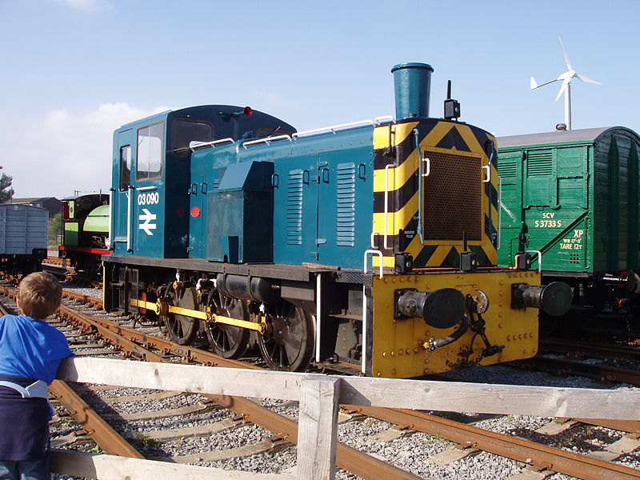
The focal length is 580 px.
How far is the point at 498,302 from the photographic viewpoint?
601 cm

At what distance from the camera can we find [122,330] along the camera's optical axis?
9.37 m

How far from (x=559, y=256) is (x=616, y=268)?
1248mm

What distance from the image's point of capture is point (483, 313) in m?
5.81

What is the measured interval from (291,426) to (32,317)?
2448 millimetres

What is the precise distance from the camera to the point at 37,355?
9.34 ft

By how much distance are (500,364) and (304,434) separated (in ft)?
18.9

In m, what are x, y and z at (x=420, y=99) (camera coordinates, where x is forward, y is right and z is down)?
(6.14, 1.05, -1.47)

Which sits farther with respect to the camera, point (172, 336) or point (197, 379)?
point (172, 336)

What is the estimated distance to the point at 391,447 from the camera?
4.52 m

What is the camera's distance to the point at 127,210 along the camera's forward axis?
9.38 metres

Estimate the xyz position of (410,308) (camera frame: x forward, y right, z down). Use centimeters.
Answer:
(511, 79, 60)

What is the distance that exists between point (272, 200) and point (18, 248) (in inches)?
665

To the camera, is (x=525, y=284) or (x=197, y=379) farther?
(x=525, y=284)

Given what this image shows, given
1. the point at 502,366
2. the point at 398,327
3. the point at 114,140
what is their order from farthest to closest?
the point at 114,140, the point at 502,366, the point at 398,327

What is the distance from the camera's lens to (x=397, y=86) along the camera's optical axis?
621 centimetres

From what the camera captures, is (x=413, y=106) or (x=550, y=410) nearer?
(x=550, y=410)

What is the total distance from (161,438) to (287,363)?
226 cm

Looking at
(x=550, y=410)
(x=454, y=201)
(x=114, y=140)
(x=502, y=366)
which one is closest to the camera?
(x=550, y=410)

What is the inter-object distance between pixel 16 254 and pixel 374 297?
19290 millimetres

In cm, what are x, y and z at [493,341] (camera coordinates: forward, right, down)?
(598, 177, 104)

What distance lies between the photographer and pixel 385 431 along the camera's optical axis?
16.0 feet

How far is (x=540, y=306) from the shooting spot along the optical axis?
594cm
